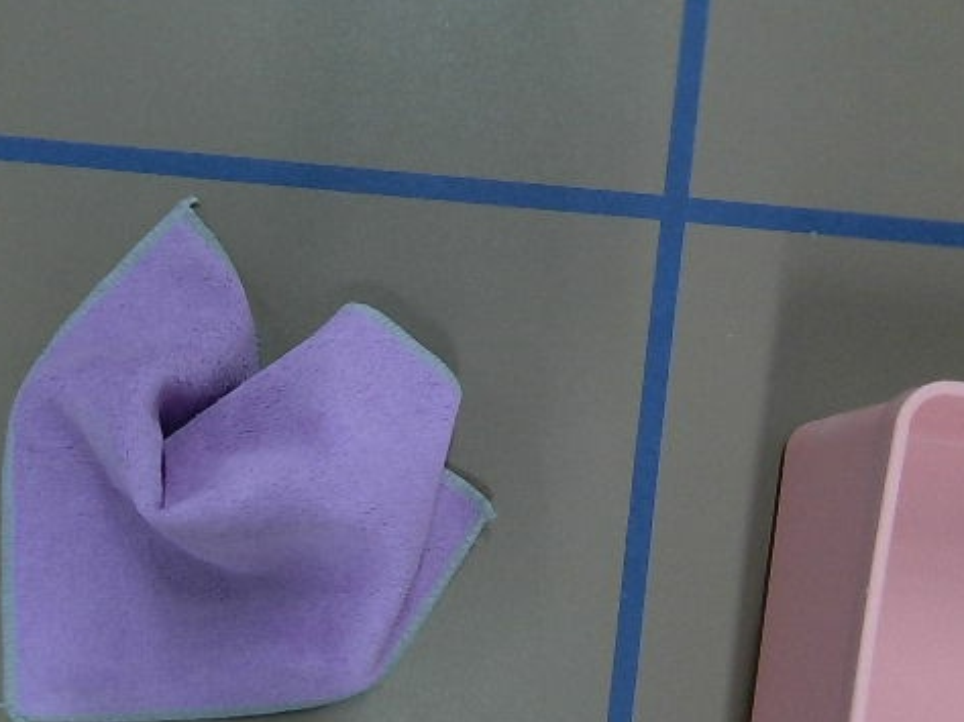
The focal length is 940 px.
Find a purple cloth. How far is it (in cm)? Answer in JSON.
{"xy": [233, 537], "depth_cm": 33.2}
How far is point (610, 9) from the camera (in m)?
0.380
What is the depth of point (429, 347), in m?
0.386
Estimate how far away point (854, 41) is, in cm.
37.8
